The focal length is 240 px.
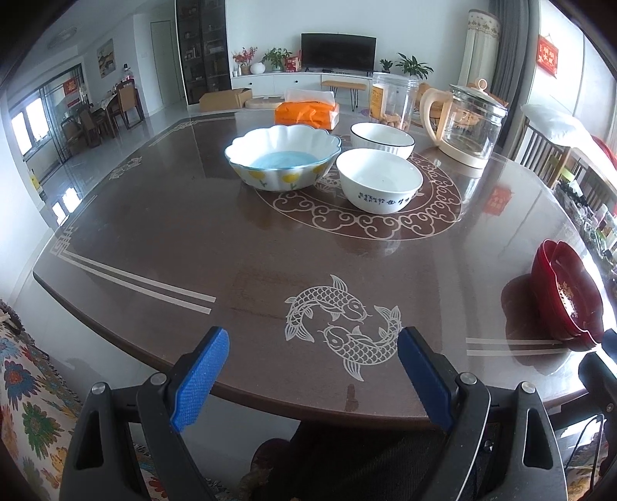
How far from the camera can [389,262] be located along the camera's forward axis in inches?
9.91

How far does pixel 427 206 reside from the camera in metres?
0.318

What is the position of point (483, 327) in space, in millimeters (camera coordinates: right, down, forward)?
(183, 67, 199)

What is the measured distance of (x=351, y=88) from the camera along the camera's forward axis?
206.4cm

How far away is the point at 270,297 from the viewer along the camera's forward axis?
8.82 inches

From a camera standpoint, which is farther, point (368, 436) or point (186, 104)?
point (186, 104)

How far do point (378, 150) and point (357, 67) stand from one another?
279.0cm

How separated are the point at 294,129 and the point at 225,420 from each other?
90.6 centimetres

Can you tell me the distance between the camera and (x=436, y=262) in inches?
9.97

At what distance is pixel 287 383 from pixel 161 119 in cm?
411.5

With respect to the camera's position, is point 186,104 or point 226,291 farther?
point 186,104

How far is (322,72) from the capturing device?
2093mm

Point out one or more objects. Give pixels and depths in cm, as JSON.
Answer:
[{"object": "paired fish inlay", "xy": [343, 326], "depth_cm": 20.7}]

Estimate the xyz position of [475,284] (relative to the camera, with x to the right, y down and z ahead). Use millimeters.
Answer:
(194, 23, 233)

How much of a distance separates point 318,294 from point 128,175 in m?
0.531

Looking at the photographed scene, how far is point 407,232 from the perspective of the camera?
0.922 ft

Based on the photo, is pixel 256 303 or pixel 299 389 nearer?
pixel 299 389

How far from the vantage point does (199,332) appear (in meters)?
0.198
